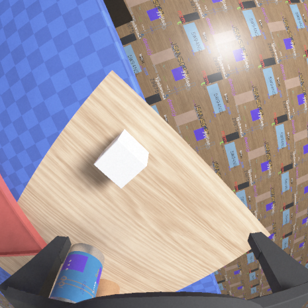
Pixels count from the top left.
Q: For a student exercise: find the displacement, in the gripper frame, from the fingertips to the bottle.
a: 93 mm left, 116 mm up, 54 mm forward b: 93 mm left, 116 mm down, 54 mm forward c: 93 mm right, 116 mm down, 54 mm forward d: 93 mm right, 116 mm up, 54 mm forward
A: b
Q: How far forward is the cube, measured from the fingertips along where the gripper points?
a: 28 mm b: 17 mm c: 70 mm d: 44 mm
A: c
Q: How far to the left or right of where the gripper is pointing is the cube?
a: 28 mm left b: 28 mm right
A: a
